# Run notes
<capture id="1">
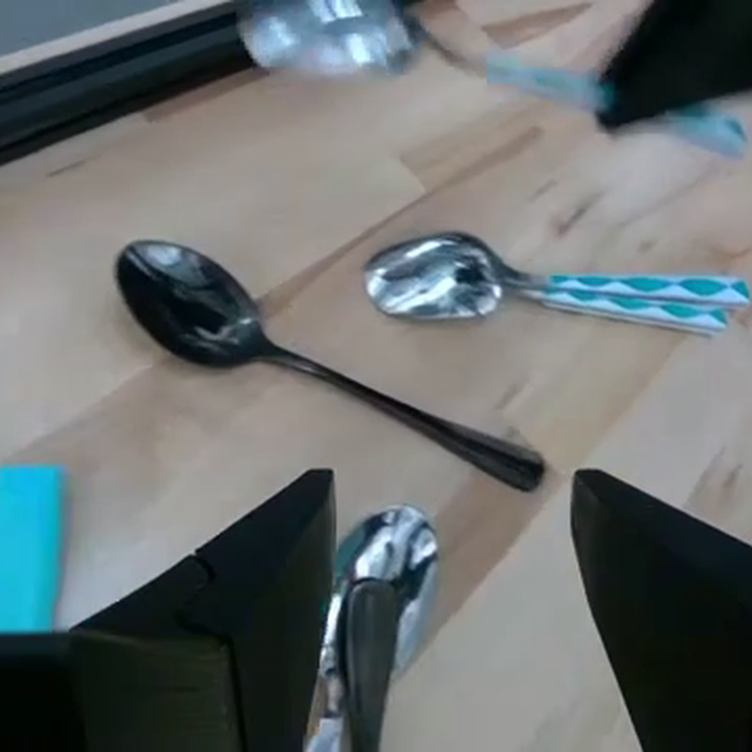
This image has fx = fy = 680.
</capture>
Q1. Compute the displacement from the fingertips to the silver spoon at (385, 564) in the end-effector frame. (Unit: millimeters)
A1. left by 13 mm, down by 69 mm and forward by 81 mm

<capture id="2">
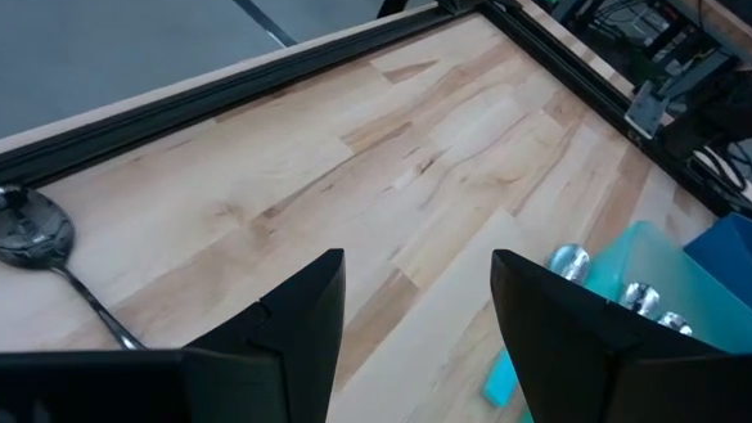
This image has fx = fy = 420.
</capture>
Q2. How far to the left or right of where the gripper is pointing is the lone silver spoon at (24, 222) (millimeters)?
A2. left by 210 mm

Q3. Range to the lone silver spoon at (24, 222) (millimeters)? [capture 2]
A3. 230 mm

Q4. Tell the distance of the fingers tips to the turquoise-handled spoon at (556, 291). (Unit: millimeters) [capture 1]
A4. 209 mm

